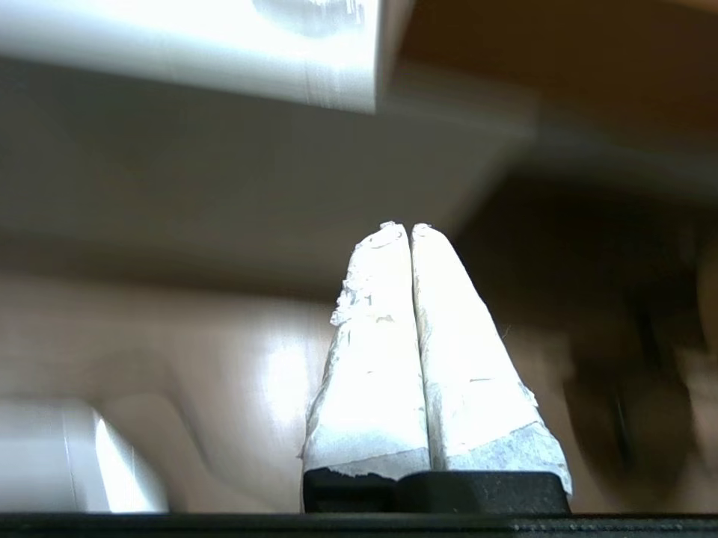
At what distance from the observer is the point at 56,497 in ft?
1.850

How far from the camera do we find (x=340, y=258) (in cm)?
76.5

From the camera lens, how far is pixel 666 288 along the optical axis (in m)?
1.157

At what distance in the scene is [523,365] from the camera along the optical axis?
1011mm

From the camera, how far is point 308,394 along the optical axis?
90.0cm

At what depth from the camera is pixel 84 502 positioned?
0.569 metres

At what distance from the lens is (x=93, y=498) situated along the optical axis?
1.868 ft

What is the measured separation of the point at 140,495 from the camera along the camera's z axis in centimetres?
58.1
